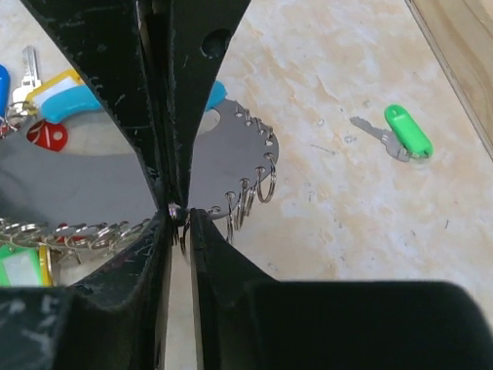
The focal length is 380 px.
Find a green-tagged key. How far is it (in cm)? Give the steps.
Position in the image: (405, 128)
Edges: (388, 106), (427, 156)
Size in the image = √((427 − 388)² + (156 − 106)²) = 63 px
True size ≈ 4.8 cm
Depth = focal length × true size ÷ size in the image = 380 × 4.8 ÷ 63 = 29.0 cm
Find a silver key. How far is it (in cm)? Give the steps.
Position in the image: (384, 137)
Edges: (359, 117), (410, 159)
Size in the image = √((410 − 359)² + (159 − 117)²) = 66 px
True size ≈ 4.9 cm
Depth = focal length × true size ÷ size in the image = 380 × 4.9 ÷ 66 = 28.2 cm
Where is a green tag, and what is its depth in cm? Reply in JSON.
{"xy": [16, 265], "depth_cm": 20.4}
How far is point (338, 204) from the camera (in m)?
0.263
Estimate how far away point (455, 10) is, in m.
0.309
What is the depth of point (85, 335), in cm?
4.1
